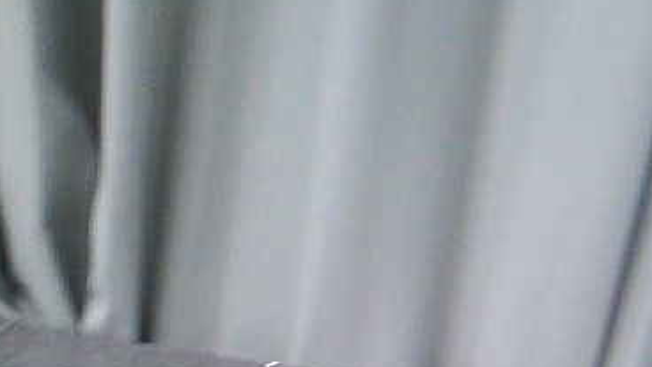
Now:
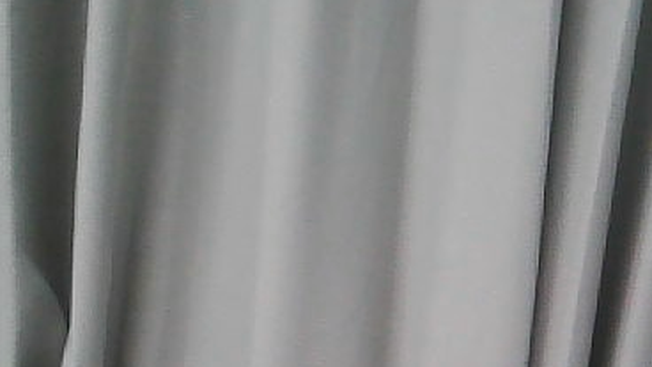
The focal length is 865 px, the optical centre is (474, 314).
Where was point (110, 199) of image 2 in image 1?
[143, 15]
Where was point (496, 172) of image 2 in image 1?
[615, 7]
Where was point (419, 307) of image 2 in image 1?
[503, 169]
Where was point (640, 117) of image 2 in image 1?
out of view
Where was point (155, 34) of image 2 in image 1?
out of view
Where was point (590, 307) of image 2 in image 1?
out of view
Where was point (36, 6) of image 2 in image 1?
out of view
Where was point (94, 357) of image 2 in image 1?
[130, 203]
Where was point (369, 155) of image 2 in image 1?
out of view
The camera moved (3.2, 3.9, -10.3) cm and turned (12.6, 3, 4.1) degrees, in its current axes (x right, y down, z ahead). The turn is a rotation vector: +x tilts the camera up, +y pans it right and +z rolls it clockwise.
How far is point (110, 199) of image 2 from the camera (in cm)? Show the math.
Same point in image 1: (143, 15)
Lens distortion: small
Corrected for the turn = (143, 15) rotated by (-12.6, -3, -4.1) degrees = (93, 237)
Parallax in y = 237 - 199 = 38 px
Pixels from centre = 237 - 314 = -77 px
Depth = (focal length · move down - pixels from centre · move ahead) / parallax = (865 · 3.9 - (-77) · (-10.3)) / 38 = (3373.5 - 793.1) / 38 = 2580.4 / 38 = 67.9 cm
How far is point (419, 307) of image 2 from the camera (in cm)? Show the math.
Same point in image 1: (503, 169)
Lens distortion: small
Corrected for the turn = (503, 169) rotated by (-12.6, -3, -4.1) degrees = (454, 360)
Parallax in y = 360 - 307 = 53 px
Pixels from centre = 360 - 314 = 46 px
Depth = (focal length · move down - pixels from centre · move ahead) / parallax = (865 · 3.9 - 46 · (-10.3)) / 53 = (3373.5 - (-473.8)) / 53 = 3847.3 / 53 = 72.6 cm
